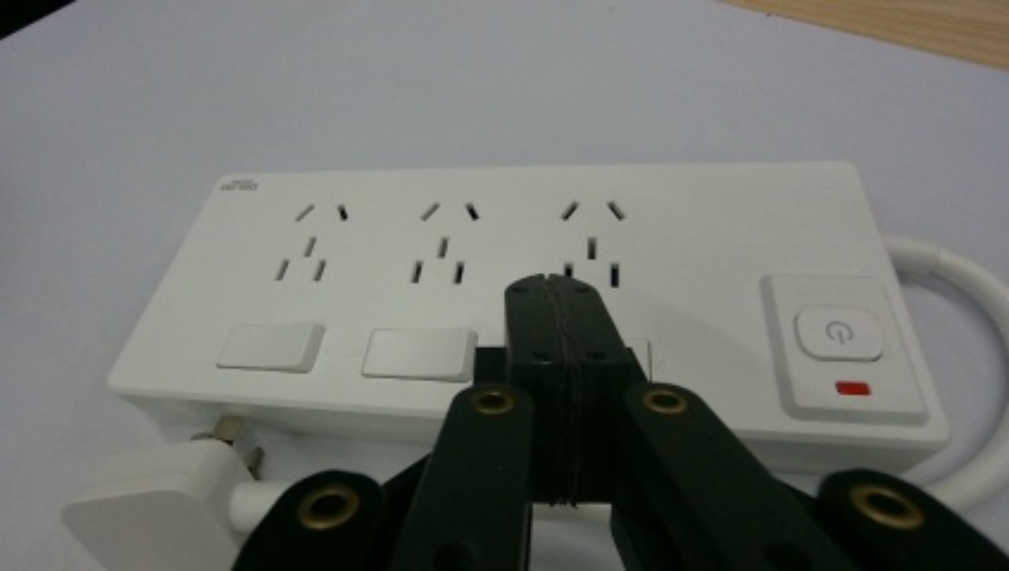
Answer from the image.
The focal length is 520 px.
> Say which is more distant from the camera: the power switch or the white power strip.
white power strip
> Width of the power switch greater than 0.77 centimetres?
yes
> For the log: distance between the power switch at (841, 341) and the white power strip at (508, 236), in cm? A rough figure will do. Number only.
9
